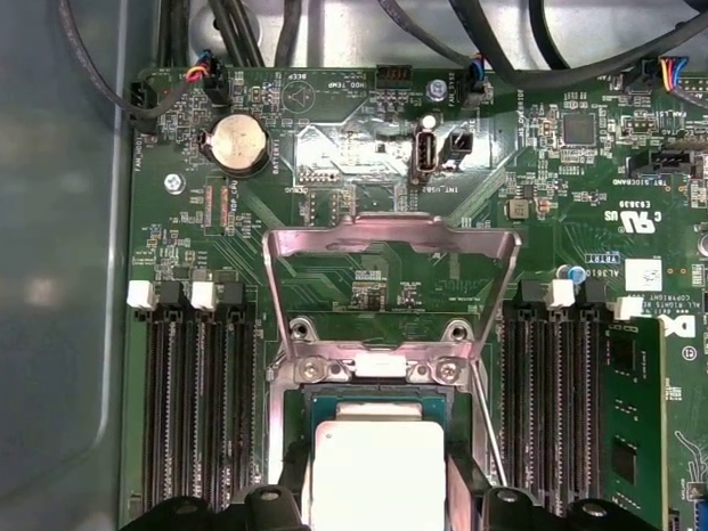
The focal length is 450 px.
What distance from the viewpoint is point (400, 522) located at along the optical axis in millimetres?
137

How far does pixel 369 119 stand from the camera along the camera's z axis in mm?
166

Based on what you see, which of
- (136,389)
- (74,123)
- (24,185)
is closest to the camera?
(24,185)

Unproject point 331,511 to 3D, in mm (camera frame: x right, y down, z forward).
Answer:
(-7, 76, 137)

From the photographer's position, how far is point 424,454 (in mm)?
140

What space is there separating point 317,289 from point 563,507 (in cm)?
11.3

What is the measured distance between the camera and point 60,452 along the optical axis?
130 millimetres

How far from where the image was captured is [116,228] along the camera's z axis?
0.520ft

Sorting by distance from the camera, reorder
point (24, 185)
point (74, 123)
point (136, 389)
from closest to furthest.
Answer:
1. point (24, 185)
2. point (74, 123)
3. point (136, 389)

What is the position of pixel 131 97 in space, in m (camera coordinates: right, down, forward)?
(-0.079, -0.060, 0.159)

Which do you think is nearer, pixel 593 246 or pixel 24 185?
pixel 24 185

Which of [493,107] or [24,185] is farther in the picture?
[493,107]

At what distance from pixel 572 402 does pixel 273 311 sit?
10.9 centimetres

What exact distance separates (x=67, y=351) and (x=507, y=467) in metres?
0.148

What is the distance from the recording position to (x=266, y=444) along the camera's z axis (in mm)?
156

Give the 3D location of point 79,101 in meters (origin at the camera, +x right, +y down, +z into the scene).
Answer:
(-0.085, -0.050, 0.138)

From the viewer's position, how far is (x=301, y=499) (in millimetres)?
111

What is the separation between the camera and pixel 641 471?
13.3 centimetres

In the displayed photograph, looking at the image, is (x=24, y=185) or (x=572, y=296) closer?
(x=24, y=185)

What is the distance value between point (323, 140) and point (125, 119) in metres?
0.071

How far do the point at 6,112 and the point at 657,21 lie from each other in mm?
227

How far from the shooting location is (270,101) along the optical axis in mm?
166

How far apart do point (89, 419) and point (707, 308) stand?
216mm
